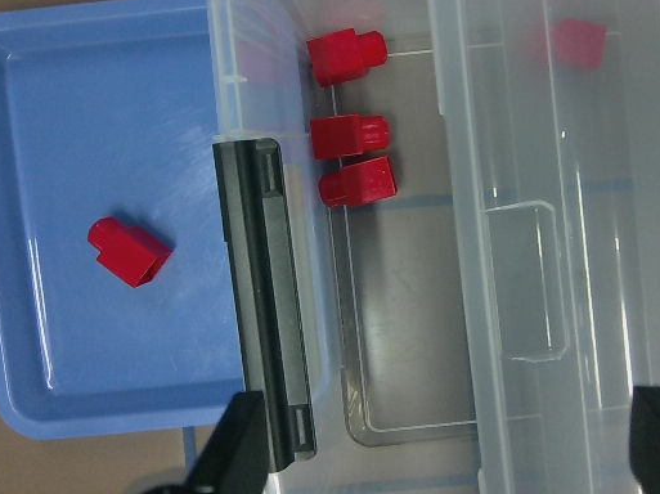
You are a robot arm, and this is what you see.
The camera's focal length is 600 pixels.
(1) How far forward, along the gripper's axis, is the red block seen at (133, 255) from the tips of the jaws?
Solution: 29.4 centimetres in the pointing direction.
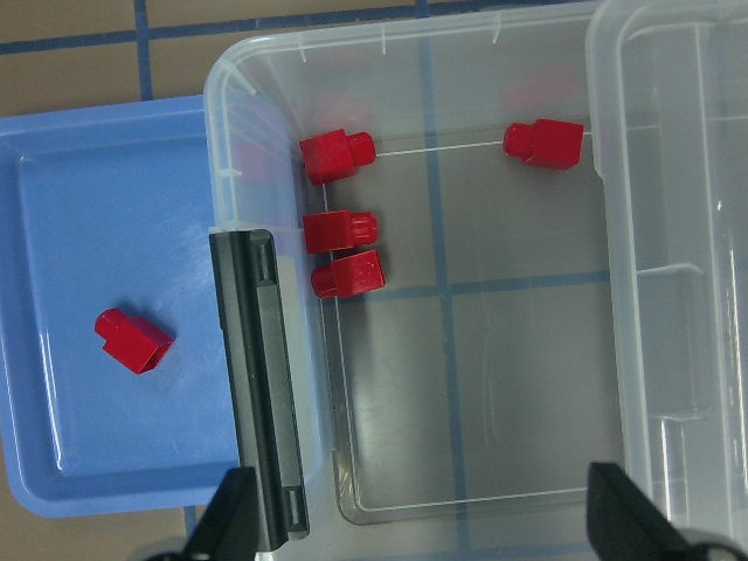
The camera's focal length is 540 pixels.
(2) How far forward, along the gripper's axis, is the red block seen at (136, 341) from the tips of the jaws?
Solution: 27.9 centimetres in the pointing direction.
